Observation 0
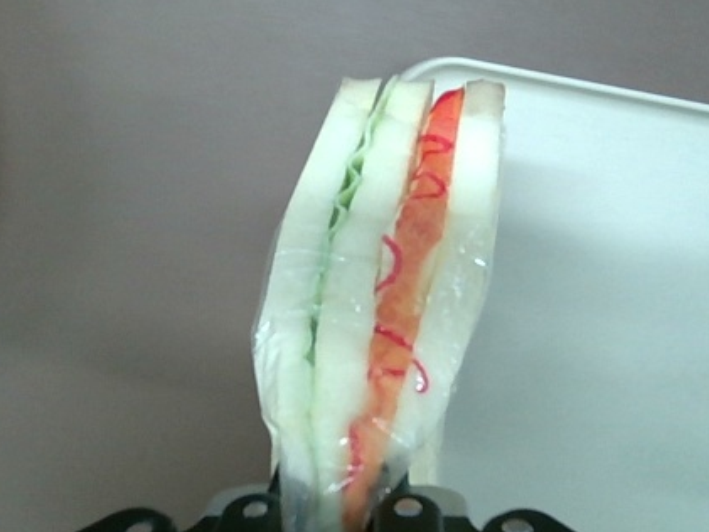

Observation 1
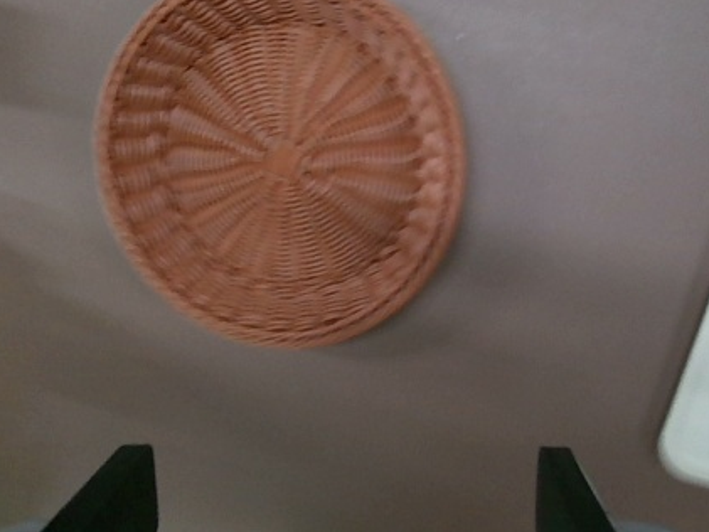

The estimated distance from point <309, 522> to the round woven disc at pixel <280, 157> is 34.5 cm.
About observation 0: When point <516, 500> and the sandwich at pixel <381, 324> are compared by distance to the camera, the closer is the sandwich at pixel <381, 324>.
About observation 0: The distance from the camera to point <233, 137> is 33.0 cm.
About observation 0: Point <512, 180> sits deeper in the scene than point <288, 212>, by 16.9 cm.
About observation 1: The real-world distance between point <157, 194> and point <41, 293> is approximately 17.0 cm.
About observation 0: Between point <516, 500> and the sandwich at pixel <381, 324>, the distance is 26.4 cm.
